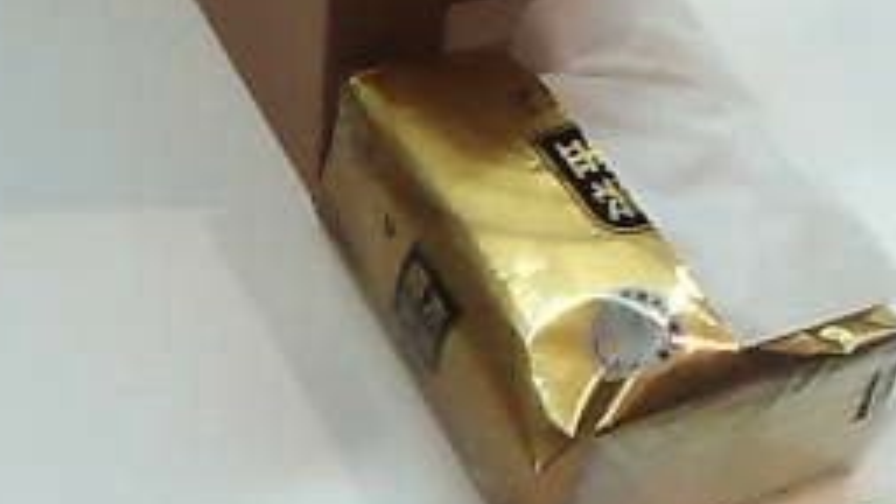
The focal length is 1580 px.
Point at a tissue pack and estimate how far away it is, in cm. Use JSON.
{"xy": [603, 407], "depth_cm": 35.6}
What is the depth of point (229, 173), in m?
0.47
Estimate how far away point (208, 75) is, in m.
0.50
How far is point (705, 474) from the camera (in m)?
0.39
